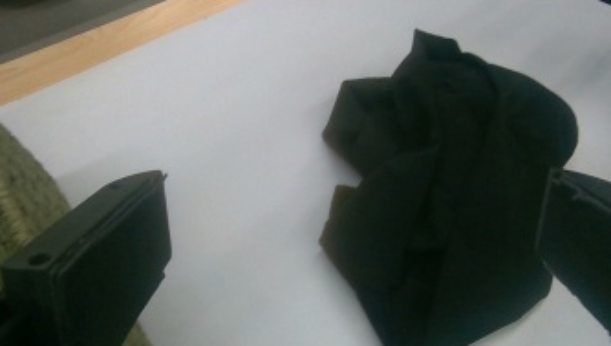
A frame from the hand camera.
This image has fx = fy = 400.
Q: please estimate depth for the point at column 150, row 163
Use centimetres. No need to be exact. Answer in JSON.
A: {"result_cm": 32}
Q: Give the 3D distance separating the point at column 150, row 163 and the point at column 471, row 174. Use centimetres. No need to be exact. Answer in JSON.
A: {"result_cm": 24}
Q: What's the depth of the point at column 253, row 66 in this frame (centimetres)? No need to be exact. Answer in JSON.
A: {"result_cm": 39}
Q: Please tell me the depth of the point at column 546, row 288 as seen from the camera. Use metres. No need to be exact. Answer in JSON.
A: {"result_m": 0.25}
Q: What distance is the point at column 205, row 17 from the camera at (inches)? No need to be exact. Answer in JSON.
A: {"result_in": 19}
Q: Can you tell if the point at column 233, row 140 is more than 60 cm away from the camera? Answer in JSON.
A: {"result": false}
